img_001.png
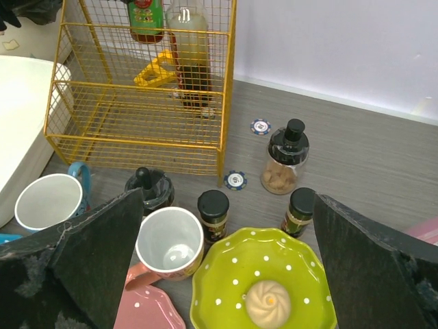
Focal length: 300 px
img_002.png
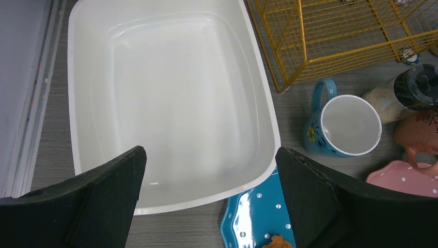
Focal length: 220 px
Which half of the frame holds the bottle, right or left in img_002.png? Right
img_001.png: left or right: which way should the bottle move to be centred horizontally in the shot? Right
